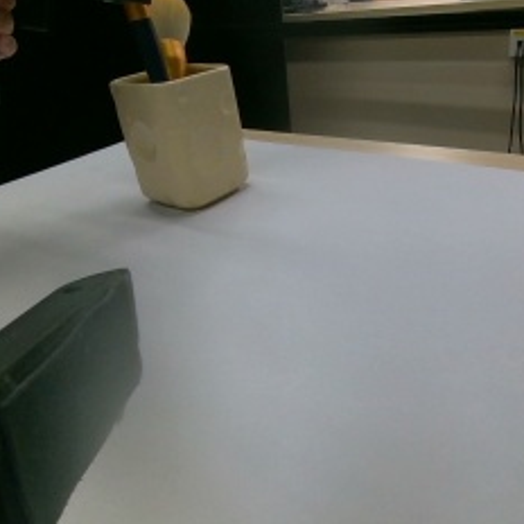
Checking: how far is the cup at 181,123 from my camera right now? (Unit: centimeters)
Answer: ~38.7 cm
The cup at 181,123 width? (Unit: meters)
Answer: ~0.096 m
